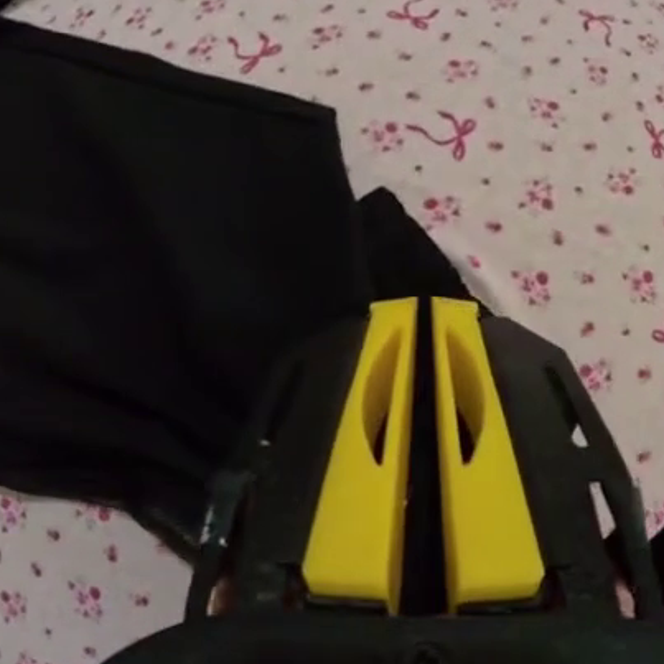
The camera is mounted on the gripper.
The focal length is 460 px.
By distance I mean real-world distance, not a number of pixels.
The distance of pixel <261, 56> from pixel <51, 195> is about 12.1 cm.
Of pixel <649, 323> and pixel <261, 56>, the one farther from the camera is pixel <261, 56>.
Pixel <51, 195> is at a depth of 19.3 cm.
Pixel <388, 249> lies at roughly 17.9 cm from the camera.
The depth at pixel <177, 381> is 18.0 cm.
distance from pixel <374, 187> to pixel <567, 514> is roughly 15.7 cm
